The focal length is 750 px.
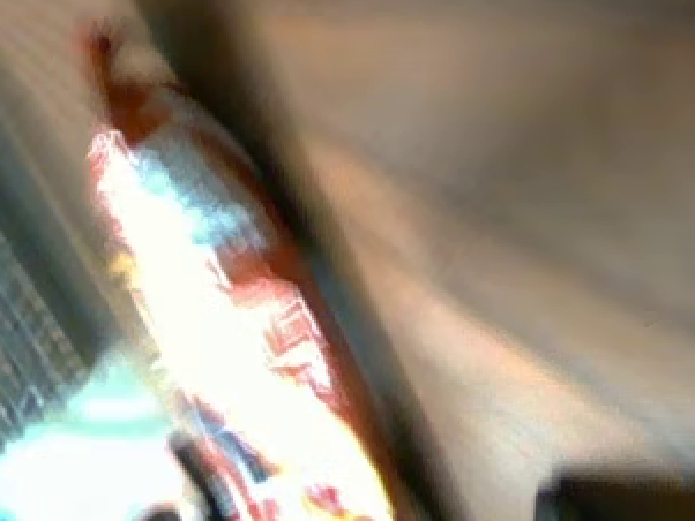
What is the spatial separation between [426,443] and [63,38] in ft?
0.469

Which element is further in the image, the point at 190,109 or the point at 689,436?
the point at 190,109

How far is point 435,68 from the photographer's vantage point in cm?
6.3

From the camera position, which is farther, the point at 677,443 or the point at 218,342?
the point at 218,342

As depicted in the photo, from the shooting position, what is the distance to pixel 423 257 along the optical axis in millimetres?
84

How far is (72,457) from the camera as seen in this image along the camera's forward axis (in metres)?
1.122

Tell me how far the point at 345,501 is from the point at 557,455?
46 mm

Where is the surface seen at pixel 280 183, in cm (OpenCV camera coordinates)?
(-1.0, -1.1, 11.1)

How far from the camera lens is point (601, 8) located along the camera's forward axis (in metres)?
0.045

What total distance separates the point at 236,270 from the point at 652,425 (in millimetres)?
63

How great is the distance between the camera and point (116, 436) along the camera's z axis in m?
1.151

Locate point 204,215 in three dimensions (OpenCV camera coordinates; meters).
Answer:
(-0.020, -0.006, 0.107)

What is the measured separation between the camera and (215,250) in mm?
109

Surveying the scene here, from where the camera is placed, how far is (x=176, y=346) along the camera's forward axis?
126 millimetres

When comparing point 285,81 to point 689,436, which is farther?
point 285,81

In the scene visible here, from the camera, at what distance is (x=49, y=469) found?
110.5 cm

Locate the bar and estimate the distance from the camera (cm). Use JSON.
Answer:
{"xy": [229, 340], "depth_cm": 11.6}

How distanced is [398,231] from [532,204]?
0.087 feet
